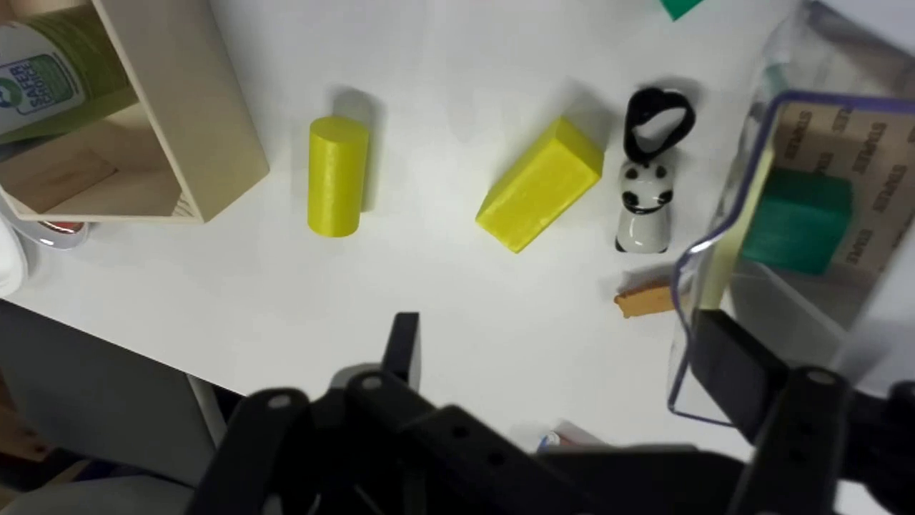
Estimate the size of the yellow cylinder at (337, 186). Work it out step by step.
Real span ≈ 6.8 cm
Endpoints: (335, 237), (340, 116)
Span in the image = √((340 - 335)² + (237 - 116)²) = 121 px
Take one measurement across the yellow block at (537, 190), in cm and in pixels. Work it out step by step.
Real span ≈ 6.7 cm
Endpoints: (495, 237), (588, 136)
Span in the image = √((588 - 495)² + (237 - 136)²) = 137 px
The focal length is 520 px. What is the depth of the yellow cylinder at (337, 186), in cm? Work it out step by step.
Depth = focal length × real span / span in the image = 520 × 6.8 / 121 = 29.2 cm
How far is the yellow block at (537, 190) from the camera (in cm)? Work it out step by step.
Depth = focal length × real span / span in the image = 520 × 6.7 / 137 = 25.4 cm
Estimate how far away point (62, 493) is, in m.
0.917
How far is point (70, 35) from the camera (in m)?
0.241
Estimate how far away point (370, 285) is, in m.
0.360
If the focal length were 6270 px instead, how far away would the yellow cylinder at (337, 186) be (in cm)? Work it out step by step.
Depth = focal length × real span / span in the image = 6270 × 6.8 / 121 = 352.4 cm
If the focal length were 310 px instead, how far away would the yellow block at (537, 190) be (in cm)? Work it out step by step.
Depth = focal length × real span / span in the image = 310 × 6.7 / 137 = 15.2 cm
